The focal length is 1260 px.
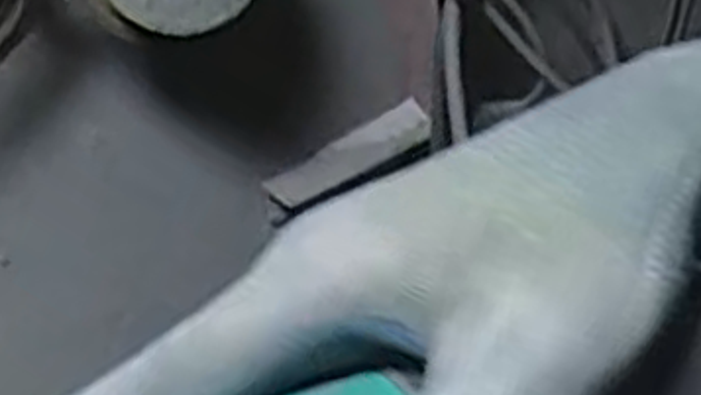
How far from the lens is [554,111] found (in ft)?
1.040

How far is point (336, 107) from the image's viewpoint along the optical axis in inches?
33.09

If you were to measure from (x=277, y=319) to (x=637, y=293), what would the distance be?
80 millimetres

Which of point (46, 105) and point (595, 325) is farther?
point (46, 105)

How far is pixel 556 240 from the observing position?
281mm

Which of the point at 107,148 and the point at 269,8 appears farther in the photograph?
the point at 269,8

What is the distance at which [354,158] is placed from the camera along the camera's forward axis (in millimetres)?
782

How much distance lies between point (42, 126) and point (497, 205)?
41.9 cm

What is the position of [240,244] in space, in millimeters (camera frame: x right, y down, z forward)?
(-67, 29, 761)

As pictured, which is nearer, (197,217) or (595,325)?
(595,325)

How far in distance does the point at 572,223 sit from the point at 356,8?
0.511 meters

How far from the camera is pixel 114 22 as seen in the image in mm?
585

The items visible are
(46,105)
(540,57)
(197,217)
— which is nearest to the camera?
(46,105)

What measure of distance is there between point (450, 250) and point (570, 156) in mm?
40

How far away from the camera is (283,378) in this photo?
0.294 metres

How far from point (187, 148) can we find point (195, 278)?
0.081 meters

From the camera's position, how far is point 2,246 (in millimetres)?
672

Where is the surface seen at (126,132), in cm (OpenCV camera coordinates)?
(-12.4, -3.6, 68.7)

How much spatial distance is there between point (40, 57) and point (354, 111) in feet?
0.879

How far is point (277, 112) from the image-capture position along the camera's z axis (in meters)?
0.830

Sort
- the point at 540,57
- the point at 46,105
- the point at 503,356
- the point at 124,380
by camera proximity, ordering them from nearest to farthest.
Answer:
the point at 503,356
the point at 124,380
the point at 46,105
the point at 540,57

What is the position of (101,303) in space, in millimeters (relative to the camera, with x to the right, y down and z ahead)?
(-144, 61, 719)

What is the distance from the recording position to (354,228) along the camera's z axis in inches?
11.48
